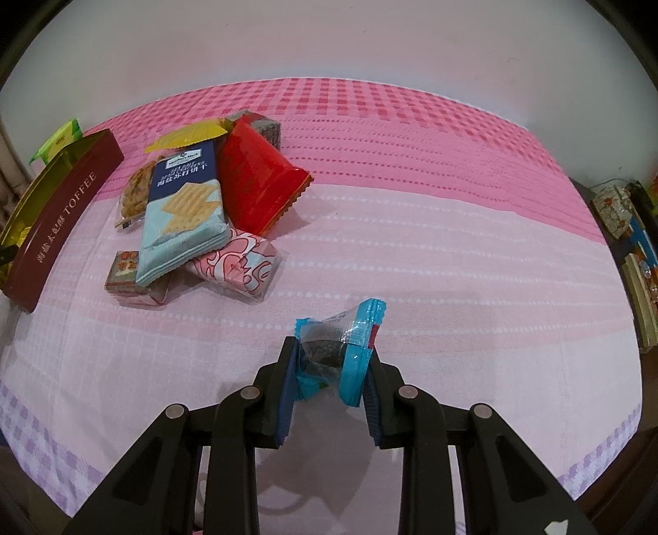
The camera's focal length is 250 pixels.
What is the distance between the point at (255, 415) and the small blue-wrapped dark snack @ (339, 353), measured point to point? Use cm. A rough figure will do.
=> 4 cm.
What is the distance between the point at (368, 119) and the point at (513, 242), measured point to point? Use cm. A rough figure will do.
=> 21 cm.
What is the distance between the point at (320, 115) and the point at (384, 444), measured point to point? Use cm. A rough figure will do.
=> 31 cm.
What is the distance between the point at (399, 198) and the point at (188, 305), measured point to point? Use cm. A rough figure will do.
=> 17 cm.
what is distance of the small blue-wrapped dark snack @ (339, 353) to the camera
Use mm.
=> 99 mm.
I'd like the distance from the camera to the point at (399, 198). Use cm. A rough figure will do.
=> 19 cm.
